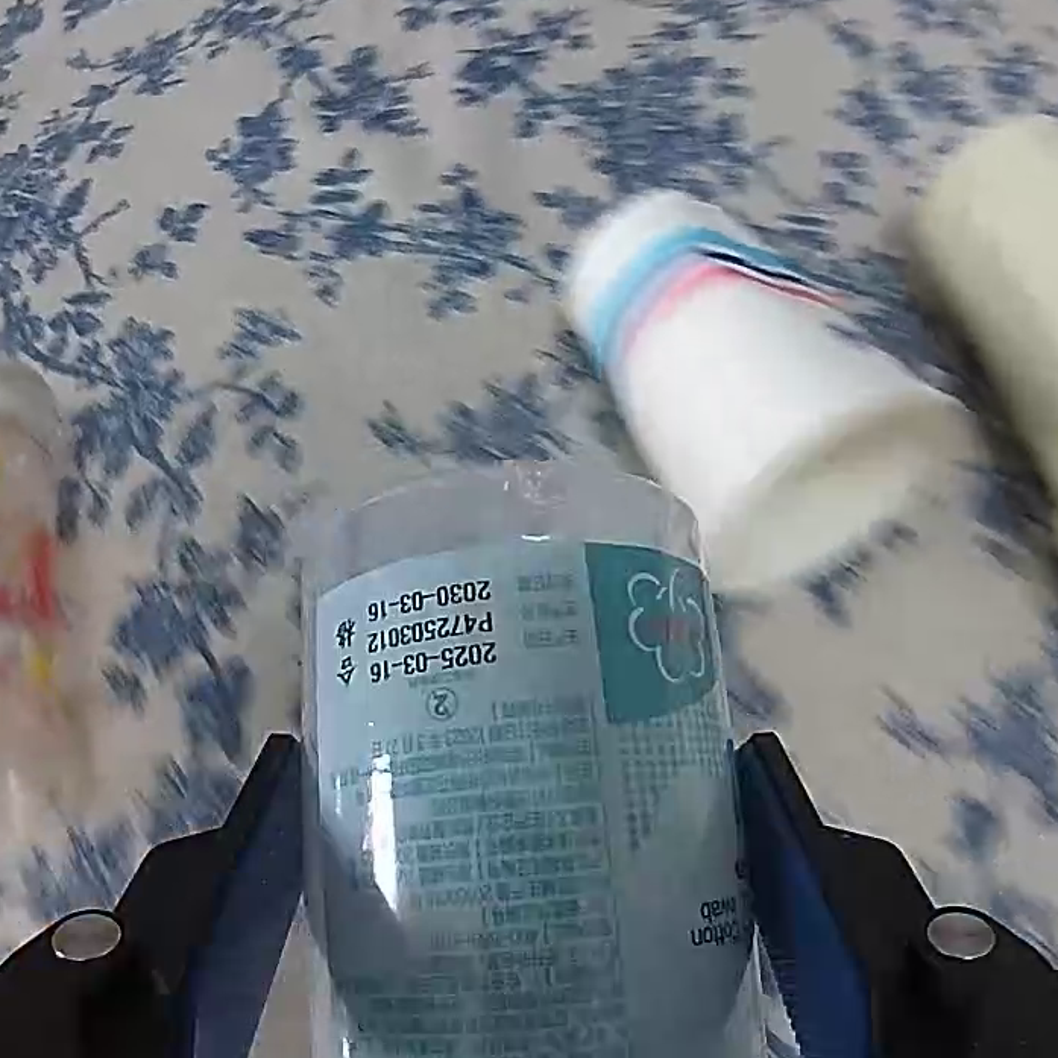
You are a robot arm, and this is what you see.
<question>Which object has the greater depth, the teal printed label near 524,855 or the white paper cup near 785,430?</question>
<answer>the white paper cup</answer>
